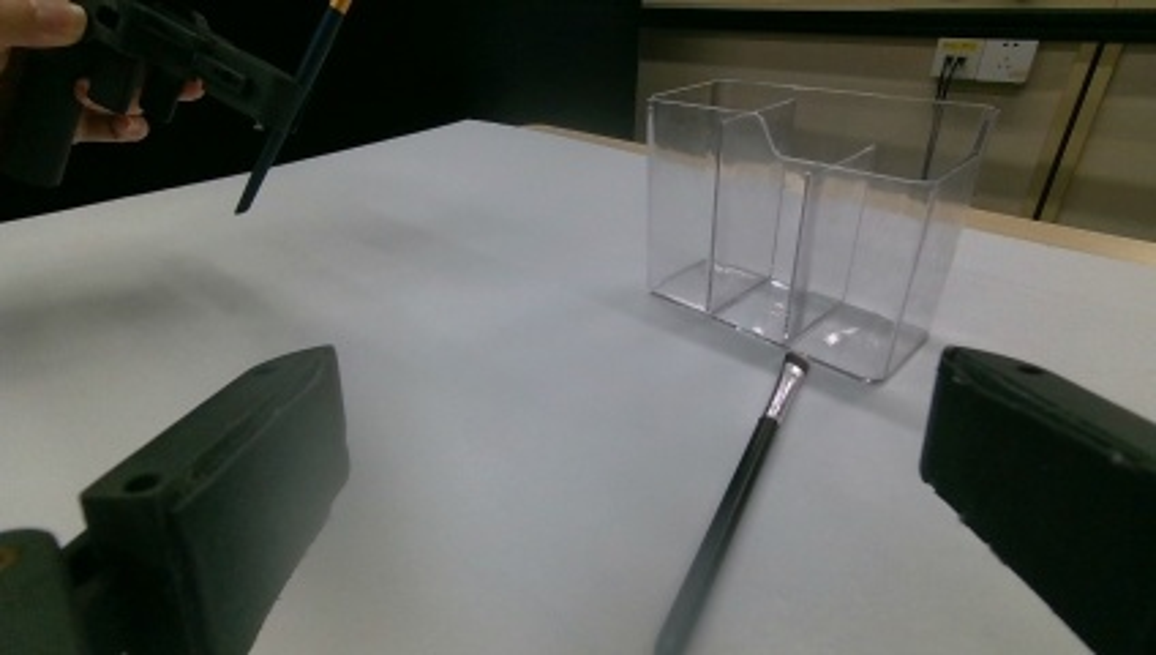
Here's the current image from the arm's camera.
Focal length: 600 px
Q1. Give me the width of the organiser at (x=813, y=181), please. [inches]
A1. Best guess: 5.1 inches.

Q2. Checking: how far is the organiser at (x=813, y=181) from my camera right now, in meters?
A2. The depth is 0.222 meters.

